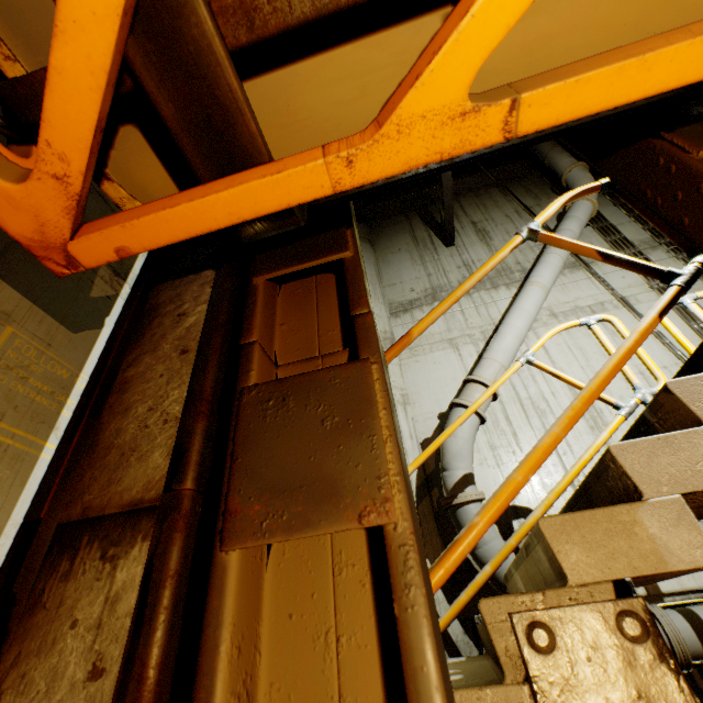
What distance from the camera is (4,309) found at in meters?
3.20

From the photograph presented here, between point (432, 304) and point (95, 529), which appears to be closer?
point (95, 529)

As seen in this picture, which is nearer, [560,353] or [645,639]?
[645,639]

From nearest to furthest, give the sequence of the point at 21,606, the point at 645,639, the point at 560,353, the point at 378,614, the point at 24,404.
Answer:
the point at 378,614, the point at 21,606, the point at 645,639, the point at 24,404, the point at 560,353

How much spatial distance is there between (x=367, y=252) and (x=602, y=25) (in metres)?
10.1

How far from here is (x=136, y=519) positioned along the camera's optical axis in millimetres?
1062

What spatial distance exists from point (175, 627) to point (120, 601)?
0.67 ft

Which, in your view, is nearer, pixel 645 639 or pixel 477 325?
pixel 645 639

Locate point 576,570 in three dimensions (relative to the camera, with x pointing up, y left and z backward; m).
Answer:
(-0.82, -0.85, -1.32)

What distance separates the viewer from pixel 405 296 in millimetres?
9531

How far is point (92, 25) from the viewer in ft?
2.34

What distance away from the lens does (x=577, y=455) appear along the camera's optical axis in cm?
610

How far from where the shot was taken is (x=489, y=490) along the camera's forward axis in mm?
6117

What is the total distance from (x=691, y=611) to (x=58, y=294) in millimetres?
8223

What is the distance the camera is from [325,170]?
0.97 meters

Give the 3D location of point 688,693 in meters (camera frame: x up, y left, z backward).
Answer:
(-1.03, -1.01, -1.06)

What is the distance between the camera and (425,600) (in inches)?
27.6

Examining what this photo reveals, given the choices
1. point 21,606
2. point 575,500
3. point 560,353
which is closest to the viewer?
point 21,606

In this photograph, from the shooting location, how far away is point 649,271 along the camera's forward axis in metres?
2.17

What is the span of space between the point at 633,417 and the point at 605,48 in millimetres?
6947

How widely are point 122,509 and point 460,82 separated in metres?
1.52

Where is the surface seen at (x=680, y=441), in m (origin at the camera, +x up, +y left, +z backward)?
(-0.38, -1.39, -1.49)

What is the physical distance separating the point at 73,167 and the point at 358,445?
3.38ft
